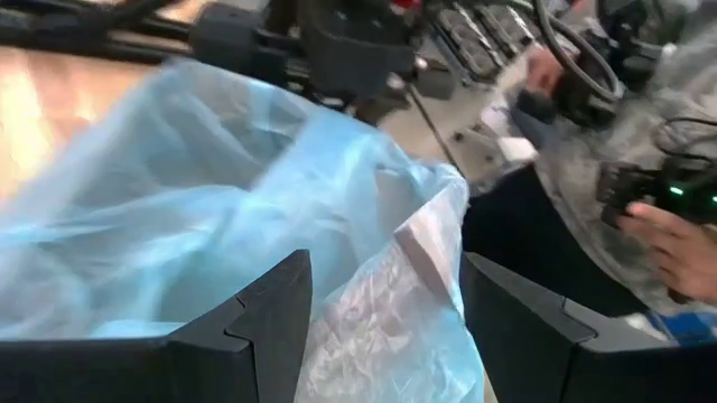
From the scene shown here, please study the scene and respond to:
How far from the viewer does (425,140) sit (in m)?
2.302

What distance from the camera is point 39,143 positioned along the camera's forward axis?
1.113ft

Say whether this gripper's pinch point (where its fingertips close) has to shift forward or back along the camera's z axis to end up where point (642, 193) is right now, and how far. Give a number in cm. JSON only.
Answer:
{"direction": "forward", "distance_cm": 28.0}

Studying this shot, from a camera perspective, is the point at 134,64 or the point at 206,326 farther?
the point at 134,64

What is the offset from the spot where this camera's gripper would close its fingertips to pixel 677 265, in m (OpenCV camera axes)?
(0.331, 0.047, 0.278)

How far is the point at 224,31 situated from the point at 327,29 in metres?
0.081

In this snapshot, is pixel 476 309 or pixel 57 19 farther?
pixel 57 19

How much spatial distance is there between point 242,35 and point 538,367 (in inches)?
9.37

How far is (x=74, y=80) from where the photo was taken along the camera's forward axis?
39.1cm

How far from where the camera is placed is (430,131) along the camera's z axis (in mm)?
2416

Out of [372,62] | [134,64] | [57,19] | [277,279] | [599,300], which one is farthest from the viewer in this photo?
[599,300]

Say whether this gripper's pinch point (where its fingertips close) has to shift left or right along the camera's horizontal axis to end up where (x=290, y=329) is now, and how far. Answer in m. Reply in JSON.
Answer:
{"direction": "left", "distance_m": 0.025}

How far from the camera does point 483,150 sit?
2.404 meters

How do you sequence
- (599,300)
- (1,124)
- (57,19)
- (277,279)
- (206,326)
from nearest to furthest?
(206,326), (277,279), (1,124), (57,19), (599,300)

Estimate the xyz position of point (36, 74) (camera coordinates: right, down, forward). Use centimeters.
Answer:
(-33.5, -13.5, 37.0)

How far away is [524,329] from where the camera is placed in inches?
2.86

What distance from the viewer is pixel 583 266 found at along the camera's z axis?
0.772 m

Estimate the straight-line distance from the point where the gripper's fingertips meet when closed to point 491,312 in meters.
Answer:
0.032

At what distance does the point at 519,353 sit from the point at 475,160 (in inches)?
97.84

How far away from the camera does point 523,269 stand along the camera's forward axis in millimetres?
896

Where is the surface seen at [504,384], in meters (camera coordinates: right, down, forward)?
(0.032, 0.040, 0.081)

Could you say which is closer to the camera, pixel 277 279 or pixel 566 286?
pixel 277 279

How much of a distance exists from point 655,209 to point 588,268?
17.29 inches

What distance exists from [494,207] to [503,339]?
2.999ft

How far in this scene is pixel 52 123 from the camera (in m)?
0.355

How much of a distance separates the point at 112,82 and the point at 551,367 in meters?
0.507

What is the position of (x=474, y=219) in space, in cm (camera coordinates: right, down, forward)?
(31.3, 4.2, 100.4)
